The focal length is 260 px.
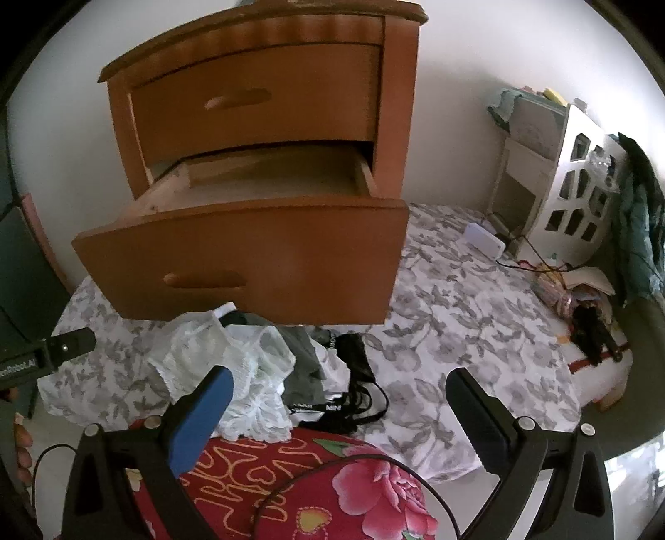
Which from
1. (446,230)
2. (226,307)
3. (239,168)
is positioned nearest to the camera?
(226,307)

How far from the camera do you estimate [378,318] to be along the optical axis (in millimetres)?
271

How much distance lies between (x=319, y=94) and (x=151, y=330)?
491mm

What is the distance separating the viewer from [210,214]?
0.176 m

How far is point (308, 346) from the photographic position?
0.307 meters

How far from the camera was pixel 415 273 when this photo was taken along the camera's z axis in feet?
1.659

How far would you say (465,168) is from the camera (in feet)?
2.106

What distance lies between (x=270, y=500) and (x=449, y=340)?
362 millimetres

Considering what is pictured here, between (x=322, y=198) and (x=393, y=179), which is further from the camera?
(x=393, y=179)

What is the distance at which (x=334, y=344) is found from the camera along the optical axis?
36.1 centimetres

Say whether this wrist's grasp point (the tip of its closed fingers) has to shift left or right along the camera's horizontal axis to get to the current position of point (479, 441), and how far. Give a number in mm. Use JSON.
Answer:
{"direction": "right", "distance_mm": 51}

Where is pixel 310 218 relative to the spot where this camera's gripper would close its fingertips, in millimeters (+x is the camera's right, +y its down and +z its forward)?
(-20, -92, 55)

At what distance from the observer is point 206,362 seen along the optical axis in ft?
0.603

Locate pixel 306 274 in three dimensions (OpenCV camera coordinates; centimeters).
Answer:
(-2.7, -1.6, 22.5)

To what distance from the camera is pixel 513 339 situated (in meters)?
0.395

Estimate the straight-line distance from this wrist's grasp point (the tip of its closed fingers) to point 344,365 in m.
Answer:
0.197

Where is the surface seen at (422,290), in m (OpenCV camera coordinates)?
(0.167, -0.005, 0.477)

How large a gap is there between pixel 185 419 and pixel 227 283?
0.181 metres

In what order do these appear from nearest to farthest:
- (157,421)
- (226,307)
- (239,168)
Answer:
(157,421) < (226,307) < (239,168)

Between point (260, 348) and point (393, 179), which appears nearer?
point (260, 348)

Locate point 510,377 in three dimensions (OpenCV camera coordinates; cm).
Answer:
(29.6, 14.5, 34.4)

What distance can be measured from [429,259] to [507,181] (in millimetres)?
459

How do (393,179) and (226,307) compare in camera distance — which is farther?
(393,179)

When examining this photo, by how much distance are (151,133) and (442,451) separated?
63.3 centimetres

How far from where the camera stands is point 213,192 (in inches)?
16.05

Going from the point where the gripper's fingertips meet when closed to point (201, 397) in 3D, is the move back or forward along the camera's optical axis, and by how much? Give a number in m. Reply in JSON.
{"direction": "back", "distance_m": 0.050}

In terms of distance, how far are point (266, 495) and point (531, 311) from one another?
0.575 m
